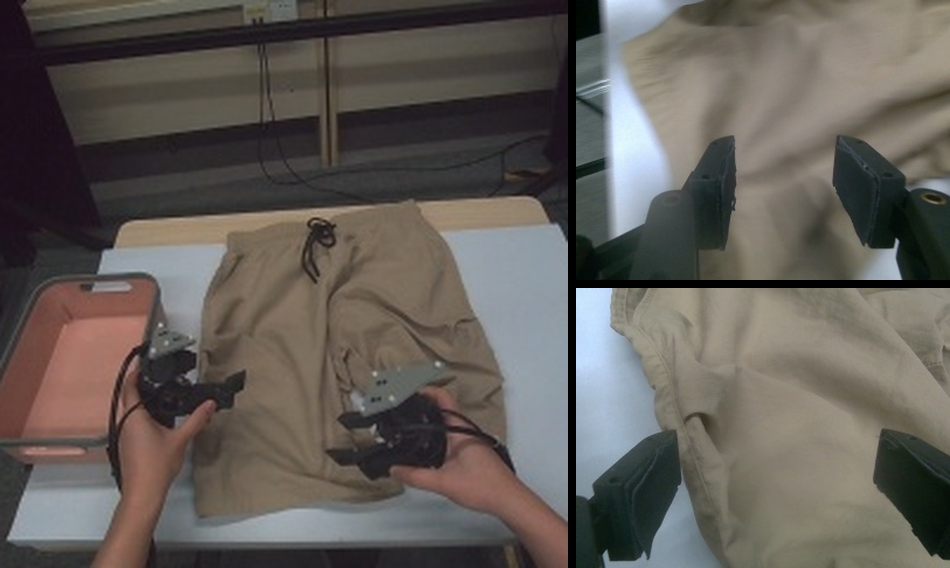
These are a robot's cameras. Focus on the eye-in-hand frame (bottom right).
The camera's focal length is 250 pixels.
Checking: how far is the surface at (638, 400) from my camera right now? 6.7 inches.
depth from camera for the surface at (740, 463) 5.9 inches.
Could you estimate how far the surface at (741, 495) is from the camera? 5.4 inches.
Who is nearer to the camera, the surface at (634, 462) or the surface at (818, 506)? The surface at (634, 462).
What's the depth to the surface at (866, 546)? 5.0 inches.
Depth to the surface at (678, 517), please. 5.2 inches.
